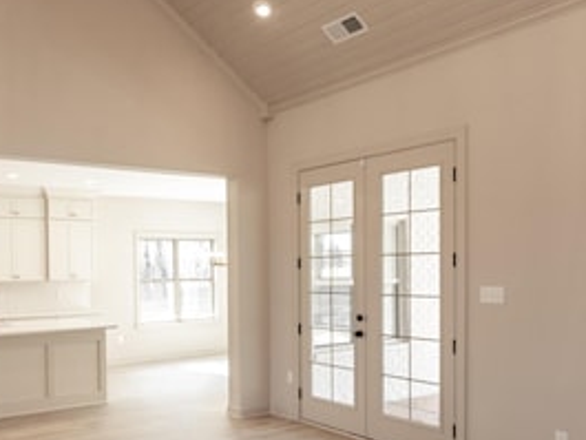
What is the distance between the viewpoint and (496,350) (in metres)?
4.60

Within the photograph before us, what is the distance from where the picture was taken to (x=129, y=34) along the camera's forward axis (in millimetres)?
5401

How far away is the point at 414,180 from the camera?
514 cm

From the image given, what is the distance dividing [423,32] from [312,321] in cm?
265

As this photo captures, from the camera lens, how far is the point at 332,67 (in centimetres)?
551

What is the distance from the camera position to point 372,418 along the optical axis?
17.5 feet

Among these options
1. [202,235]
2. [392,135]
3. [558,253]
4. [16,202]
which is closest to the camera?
[558,253]

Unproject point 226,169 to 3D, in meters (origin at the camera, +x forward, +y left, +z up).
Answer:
(6.08, 0.68, 0.48)

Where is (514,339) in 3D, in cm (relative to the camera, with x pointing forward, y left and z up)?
(452, -144, -82)

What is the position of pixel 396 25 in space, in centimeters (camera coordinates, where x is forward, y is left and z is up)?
(491, -70, 141)

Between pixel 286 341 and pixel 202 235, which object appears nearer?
pixel 286 341

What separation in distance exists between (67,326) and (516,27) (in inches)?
189

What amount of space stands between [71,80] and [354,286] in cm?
294

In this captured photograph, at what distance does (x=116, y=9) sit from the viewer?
5337mm

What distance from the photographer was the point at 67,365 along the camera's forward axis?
245 inches

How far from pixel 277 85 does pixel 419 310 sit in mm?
2452

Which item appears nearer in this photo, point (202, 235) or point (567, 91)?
point (567, 91)

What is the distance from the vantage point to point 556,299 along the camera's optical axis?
171 inches

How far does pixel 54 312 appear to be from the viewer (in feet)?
29.3

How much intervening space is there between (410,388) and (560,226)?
5.43ft

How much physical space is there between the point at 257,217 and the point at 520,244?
2.59 metres

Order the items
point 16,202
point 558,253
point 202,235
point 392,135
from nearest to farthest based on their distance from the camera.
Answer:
point 558,253
point 392,135
point 16,202
point 202,235

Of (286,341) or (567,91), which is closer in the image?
(567,91)
